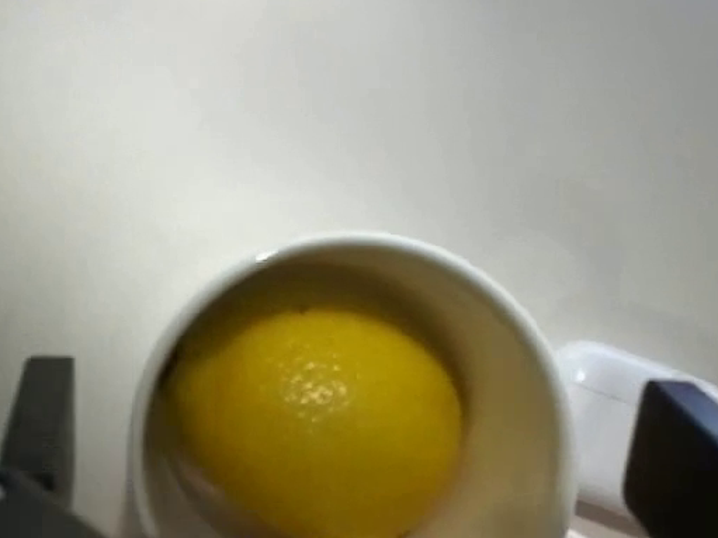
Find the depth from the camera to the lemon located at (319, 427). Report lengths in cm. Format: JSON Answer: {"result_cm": 22.8}
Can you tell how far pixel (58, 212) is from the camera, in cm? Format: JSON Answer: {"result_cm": 29.0}
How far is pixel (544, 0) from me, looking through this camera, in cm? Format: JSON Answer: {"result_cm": 31.8}
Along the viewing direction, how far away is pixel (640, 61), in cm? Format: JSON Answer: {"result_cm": 32.2}
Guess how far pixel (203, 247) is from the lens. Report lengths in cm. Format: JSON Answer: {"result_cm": 29.6}
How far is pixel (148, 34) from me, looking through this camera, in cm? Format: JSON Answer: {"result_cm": 29.8}
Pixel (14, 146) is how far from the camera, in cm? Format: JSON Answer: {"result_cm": 28.9}
